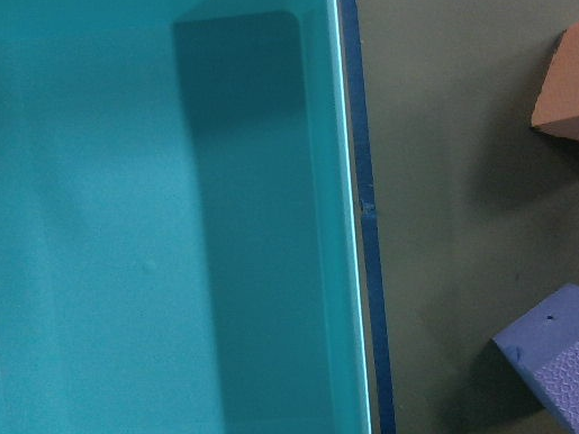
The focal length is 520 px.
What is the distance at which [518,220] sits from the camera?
333mm

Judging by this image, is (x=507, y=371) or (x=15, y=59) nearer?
(x=15, y=59)

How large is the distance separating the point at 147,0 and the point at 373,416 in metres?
0.29

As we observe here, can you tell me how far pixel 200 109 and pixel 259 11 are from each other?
0.224ft

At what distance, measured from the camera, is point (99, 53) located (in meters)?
0.32

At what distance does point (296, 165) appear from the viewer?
32.8 cm

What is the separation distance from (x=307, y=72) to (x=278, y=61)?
0.02 metres

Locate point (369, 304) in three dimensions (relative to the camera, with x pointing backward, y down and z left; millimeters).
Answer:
(-338, 56, -51)

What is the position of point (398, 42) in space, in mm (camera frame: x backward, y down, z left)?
(-323, -106, -66)

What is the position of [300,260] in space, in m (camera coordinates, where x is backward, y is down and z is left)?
(-0.333, 0.028, -0.007)

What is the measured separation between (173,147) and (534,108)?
223 mm

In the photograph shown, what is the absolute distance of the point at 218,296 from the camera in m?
0.34

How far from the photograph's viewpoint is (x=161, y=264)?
33.3cm

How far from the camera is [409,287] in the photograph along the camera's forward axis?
0.34m

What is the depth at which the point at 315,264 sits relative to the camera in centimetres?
33.4

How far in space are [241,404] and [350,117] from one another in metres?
0.20

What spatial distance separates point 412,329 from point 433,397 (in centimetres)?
4.7

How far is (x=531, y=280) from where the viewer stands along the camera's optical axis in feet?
1.10

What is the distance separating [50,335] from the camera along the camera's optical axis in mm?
337
